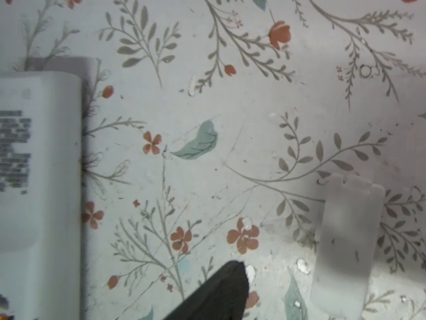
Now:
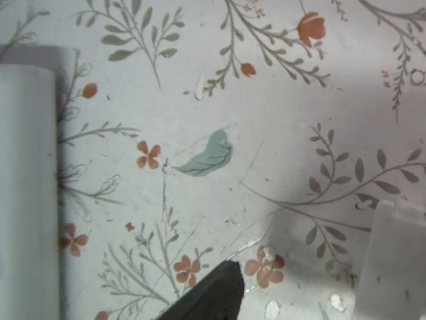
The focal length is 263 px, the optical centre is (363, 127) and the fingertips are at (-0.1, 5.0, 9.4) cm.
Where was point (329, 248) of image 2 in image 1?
[295, 218]
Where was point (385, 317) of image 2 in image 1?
[339, 275]
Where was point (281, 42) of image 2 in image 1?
[256, 46]
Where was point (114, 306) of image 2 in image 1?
[123, 271]
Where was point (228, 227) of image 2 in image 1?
[213, 202]
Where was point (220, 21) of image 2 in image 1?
[208, 31]
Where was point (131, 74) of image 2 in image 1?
[139, 77]
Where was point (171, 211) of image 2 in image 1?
[169, 189]
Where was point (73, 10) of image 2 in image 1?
[97, 28]
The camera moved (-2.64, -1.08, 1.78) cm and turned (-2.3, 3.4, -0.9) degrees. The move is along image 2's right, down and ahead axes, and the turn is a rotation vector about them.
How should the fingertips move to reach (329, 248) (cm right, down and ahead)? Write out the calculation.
Same point in image 1: (295, 218)
Lens distortion: small
Corrected for the turn = (295, 218) rotated by (2.3, -3.4, 0.9) degrees = (278, 207)
Disparity in x = 278 - 329 = -51 px
Pixels from centre = 278 - 363 = -85 px
Depth = (focal length * move right - pixels from centre * move ahead) / disparity = (263 * (-2.64) - (-85) * 1.78) / (-51) = (-694.32 - (-151.3)) / (-51) = -543.02 / (-51) = 10.6 cm
Right of the camera: about -1.4 cm
Down from the camera: about 4.6 cm
Offset = (right, down, depth) - fingertips = (-1.4, 4.6, 10.6) - (-0.1, 5.0, 9.4) = (-1.3, -0.4, 1.2) cm
Between the fingers? maybe
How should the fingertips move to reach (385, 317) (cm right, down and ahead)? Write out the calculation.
Same point in image 1: (339, 275)
Lens distortion: small
Corrected for the turn = (339, 275) rotated by (2.3, -3.4, 0.9) degrees = (322, 262)
Disparity in x = 322 - 385 = -63 px
Pixels from centre = 322 - 363 = -41 px
Depth = (focal length * move right - pixels from centre * move ahead) / disparity = (263 * (-2.64) - (-41) * 1.78) / (-63) = (-694.32 - (-72.98)) / (-63) = -621.34 / (-63) = 9.9 cm
Right of the camera: about 0.8 cm
Down from the camera: about 6.7 cm
Offset = (right, down, depth) - fingertips = (0.8, 6.7, 9.9) - (-0.1, 5.0, 9.4) = (0.9, 1.7, 0.5) cm
Between the fingers? maybe
